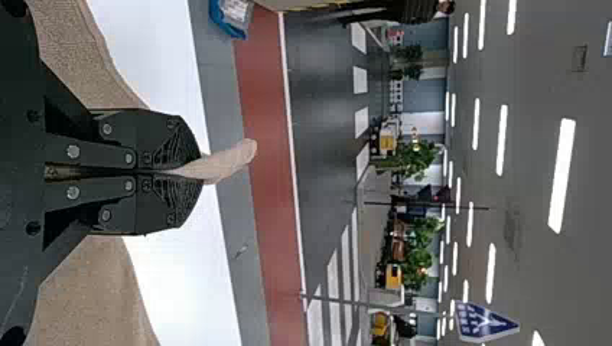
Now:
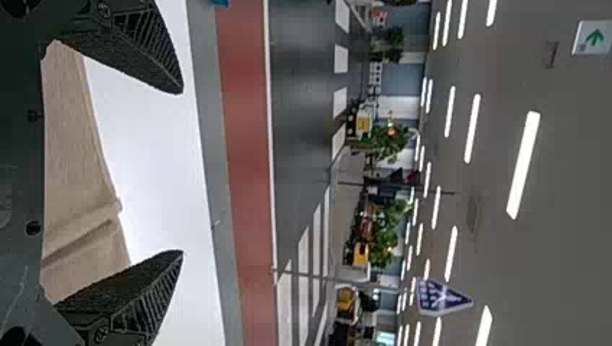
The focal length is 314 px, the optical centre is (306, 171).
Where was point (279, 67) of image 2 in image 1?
[298, 91]
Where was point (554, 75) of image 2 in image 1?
[587, 79]
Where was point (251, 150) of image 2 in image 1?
[275, 175]
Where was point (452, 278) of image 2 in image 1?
[494, 300]
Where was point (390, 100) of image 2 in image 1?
[413, 116]
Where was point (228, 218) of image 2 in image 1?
[254, 244]
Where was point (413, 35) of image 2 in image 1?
[432, 51]
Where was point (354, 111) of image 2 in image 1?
[377, 130]
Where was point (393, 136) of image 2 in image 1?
[419, 152]
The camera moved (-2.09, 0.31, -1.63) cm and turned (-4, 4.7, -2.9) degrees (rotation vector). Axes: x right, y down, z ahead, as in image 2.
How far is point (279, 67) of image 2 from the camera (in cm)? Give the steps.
Same point in image 1: (298, 91)
Lens distortion: small
Corrected for the turn = (298, 91) rotated by (4, -4.7, 2.9) degrees = (276, 66)
Shift in x = 276 - 279 = -3 px, too small to triangulate
Depth ≈ 329.7 cm
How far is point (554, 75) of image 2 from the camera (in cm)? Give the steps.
Same point in image 1: (587, 79)
Lens distortion: small
Corrected for the turn = (587, 79) rotated by (4, -4.7, 2.9) degrees = (553, 75)
Shift in x = 553 - 554 = -1 px, too small to triangulate
Depth ≈ 309.5 cm
